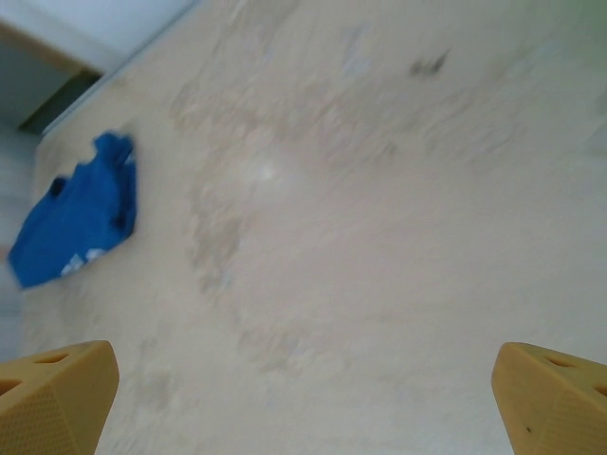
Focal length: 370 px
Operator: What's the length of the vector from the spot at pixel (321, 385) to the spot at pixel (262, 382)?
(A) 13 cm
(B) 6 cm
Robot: B
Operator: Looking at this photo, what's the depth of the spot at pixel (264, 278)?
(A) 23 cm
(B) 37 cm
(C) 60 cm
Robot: B
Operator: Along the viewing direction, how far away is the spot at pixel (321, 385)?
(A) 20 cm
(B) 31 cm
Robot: B
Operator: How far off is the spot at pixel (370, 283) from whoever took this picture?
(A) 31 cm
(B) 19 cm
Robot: A
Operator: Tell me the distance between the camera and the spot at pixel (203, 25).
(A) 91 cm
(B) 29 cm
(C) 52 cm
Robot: C
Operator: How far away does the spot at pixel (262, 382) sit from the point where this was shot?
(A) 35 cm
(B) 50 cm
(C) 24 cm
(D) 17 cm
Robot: A
